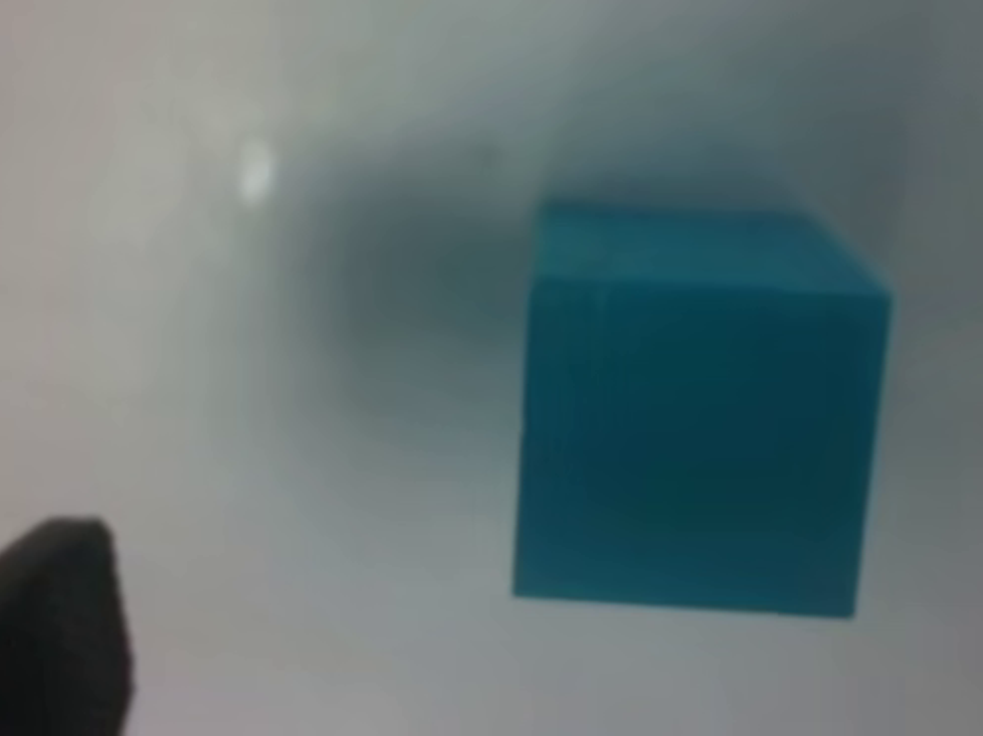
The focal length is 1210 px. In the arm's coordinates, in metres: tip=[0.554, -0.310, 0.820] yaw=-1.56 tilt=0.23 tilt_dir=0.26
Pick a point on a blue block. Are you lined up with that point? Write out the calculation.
Blue block: pixel (707, 347)
Going straight down, the gripper lands at: (553, 503)
Gap right in the picture ~ 0.016 m
Gap up in the picture ~ 0.018 m
Picture right, in the arm's axes = (cos(yaw), sin(yaw)) = (cos(-1.56), sin(-1.56)) = (0.011, -1.000)
Picture up, in the arm's axes = (-sin(yaw), cos(yaw)) = (1.000, 0.011)
Move = gap right * picture right + gap up * picture up = 0.016 * (0.011, -1.000) + 0.018 * (1.000, 0.011) = (0.018, -0.016) m
New position = tip + move = (0.554, -0.310) + (0.018, -0.016) = (0.572, -0.326) m
Length of the move = sqrt(0.018**2 + (-0.016)**2) = 0.024 m
Lined up (within 0.02 m)? 0.024 >= 0.02, so no
